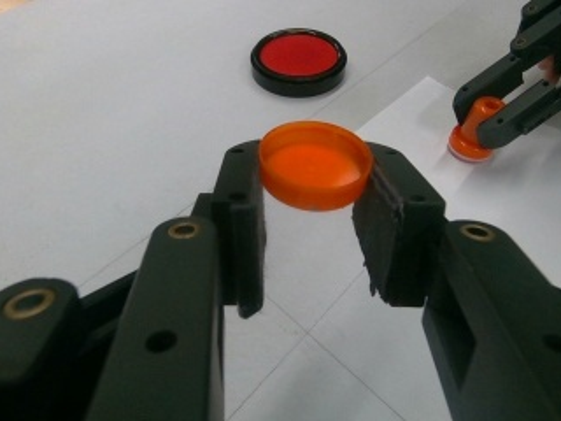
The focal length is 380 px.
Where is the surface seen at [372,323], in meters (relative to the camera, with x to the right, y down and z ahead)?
(0.041, 0.050, 0.167)

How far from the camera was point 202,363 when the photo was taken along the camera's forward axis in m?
0.046

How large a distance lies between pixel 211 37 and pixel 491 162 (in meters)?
0.231

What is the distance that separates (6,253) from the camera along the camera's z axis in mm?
190

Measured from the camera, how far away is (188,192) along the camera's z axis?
214mm

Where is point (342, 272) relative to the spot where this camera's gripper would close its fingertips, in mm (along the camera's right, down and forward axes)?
(24, 34, 75)

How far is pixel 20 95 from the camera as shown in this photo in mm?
268

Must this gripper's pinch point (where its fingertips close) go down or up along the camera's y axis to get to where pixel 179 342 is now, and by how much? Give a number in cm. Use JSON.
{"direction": "down", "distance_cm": 2.2}

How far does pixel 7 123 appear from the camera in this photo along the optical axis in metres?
0.249

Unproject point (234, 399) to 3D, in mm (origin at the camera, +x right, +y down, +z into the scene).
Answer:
(-18, 74, 149)

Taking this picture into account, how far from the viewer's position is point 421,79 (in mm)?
274

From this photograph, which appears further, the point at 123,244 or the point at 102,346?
the point at 123,244

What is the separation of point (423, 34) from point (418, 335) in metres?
0.256

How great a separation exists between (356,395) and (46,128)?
24.1 cm

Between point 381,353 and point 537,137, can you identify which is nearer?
point 381,353

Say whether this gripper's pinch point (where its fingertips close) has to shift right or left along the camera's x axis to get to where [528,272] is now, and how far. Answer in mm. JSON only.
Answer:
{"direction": "right", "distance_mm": 35}

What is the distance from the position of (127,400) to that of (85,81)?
0.290 metres

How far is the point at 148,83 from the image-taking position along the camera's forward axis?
0.274m

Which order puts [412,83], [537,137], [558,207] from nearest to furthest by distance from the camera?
[558,207], [537,137], [412,83]

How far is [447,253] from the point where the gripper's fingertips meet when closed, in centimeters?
4.7

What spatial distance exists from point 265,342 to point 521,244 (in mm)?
137

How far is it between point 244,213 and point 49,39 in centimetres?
32.9

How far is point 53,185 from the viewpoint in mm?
217

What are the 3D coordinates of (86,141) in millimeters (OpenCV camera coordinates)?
(-121, -43, 239)

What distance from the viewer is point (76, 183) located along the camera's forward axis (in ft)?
0.715

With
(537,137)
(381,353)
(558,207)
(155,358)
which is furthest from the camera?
(537,137)
